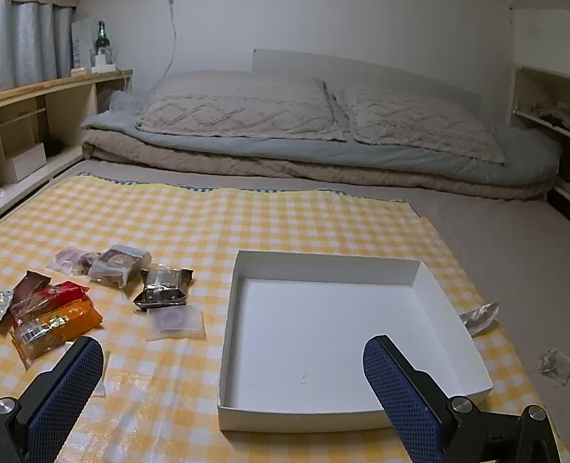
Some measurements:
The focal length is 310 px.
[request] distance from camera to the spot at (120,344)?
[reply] Roughly 32.9 cm.
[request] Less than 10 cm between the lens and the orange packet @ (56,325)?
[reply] No.
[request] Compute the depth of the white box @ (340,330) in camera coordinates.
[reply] Roughly 40.6 cm.
